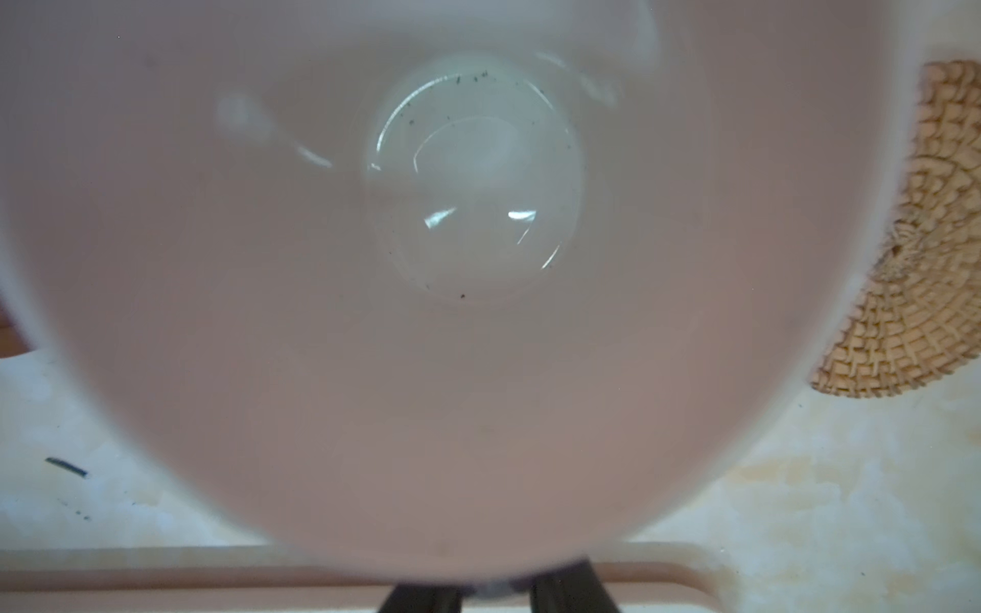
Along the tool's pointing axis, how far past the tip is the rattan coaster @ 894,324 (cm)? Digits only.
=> 4.8
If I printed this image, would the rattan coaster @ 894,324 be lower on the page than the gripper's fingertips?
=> no
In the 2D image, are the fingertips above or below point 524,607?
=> above
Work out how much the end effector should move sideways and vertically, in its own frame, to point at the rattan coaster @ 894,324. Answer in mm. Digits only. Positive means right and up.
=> (148, 22)
